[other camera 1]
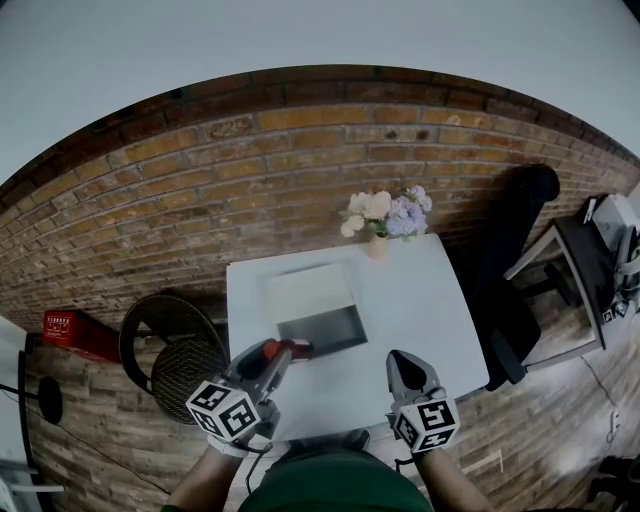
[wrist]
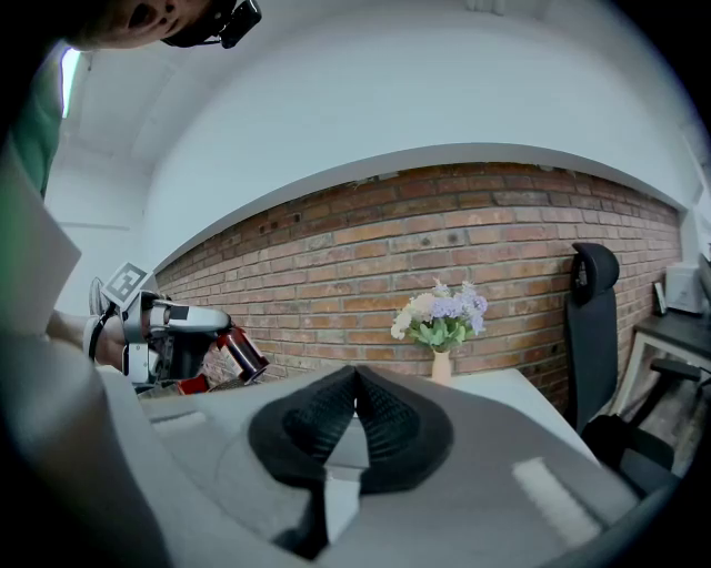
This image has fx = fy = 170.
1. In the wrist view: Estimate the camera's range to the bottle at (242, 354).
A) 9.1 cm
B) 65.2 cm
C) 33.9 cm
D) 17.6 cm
D)
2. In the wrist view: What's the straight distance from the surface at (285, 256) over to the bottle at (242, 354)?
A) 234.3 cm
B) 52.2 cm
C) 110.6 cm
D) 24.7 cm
B)
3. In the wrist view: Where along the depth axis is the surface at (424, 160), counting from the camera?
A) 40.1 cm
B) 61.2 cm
A)
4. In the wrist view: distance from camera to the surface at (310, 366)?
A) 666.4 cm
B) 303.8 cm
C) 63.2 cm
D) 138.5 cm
C)
